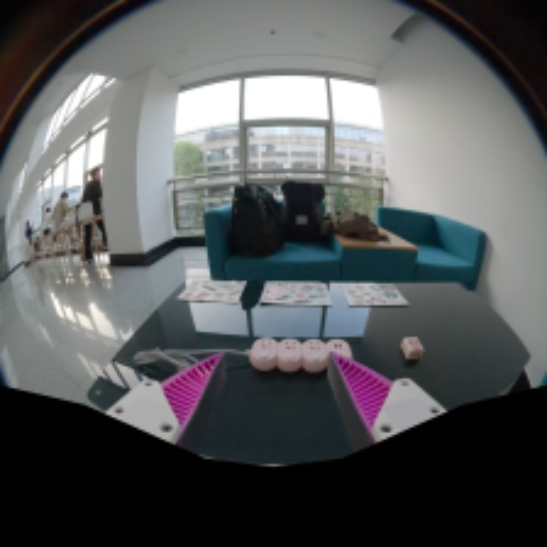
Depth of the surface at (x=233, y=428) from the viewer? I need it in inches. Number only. 10.2
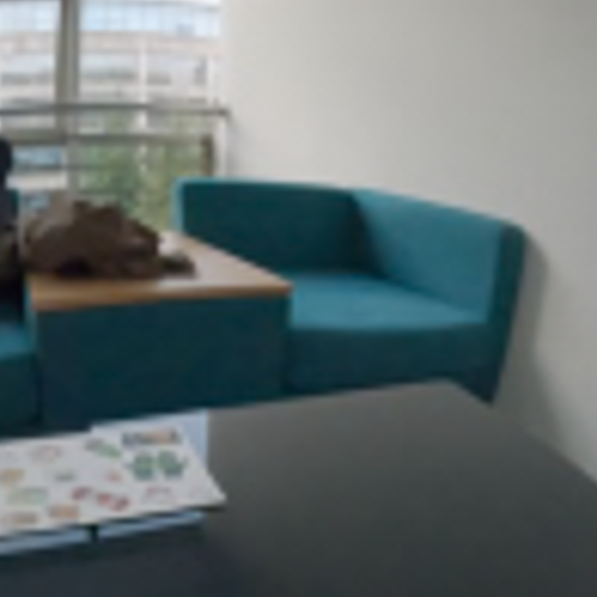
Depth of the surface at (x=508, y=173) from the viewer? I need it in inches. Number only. 51.3
